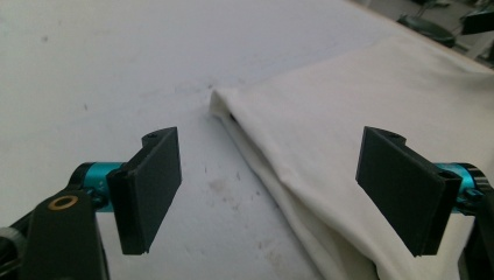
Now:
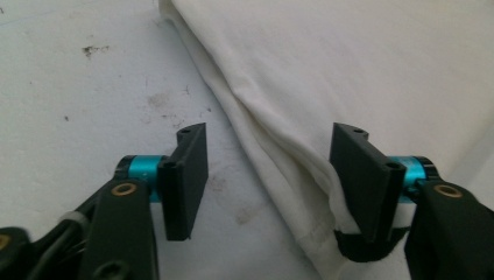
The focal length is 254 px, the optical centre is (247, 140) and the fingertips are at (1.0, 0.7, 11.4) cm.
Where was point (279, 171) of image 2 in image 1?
[323, 248]
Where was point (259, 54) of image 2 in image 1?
[295, 149]
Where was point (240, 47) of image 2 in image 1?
[281, 144]
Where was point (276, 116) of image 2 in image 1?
[318, 199]
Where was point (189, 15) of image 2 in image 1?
[239, 117]
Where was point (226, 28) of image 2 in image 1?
[269, 129]
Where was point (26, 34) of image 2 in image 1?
[106, 127]
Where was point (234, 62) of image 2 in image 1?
[279, 155]
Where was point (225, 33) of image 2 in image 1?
[269, 132]
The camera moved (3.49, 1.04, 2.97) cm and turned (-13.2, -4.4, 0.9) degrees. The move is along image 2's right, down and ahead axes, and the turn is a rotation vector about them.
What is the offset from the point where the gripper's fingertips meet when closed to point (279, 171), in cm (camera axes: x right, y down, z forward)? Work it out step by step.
Same point in image 1: (323, 248)
Lens distortion: small
Without the rotation = (323, 248) rotated by (13.2, 4.4, -0.9) degrees = (340, 185)
Disparity in x = 340 − 279 = 61 px
Pixels from centre = 340 − 247 = 93 px
Depth = (focal length × move right − pixels from centre × move ahead) / disparity = (254 × 3.49 − 93 × 2.97) / 61 = (886.46 − 276.21) / 61 = 610.25 / 61 = 10.0 cm
Right of the camera = (x − centre x) × depth / focal length = (279 − 247) × 10.0 / 254 = 1.3 cm
Down from the camera = (y − centre y) × depth / focal length = (171 − 140) × 10.0 / 254 = 1.2 cm
Offset = (right, down, depth) − fingertips = (1.3, 1.2, 10.0) − (1.0, 0.7, 11.4) = (0.3, 0.5, -1.4) cm
Would the fingertips close on that exact spot? yes
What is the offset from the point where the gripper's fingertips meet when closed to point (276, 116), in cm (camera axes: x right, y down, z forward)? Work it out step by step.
Same point in image 1: (318, 199)
Lens distortion: small
Without the rotation = (318, 199) rotated by (13.2, 4.4, -0.9) degrees = (338, 139)
Disparity in x = 338 − 276 = 62 px
Pixels from centre = 338 − 247 = 91 px
Depth = (focal length × move right − pixels from centre × move ahead) / disparity = (254 × 3.49 − 91 × 2.97) / 62 = (886.46 − 270.27) / 62 = 616.19 / 62 = 9.9 cm
Right of the camera = (x − centre x) × depth / focal length = (276 − 247) × 9.9 / 254 = 1.1 cm
Down from the camera = (y − centre y) × depth / focal length = (116 − 140) × 9.9 / 254 = -0.9 cm
Offset = (right, down, depth) − fingertips = (1.1, -0.9, 9.9) − (1.0, 0.7, 11.4) = (0.1, -1.6, -1.5) cm
Would the fingertips close on that exact spot? no
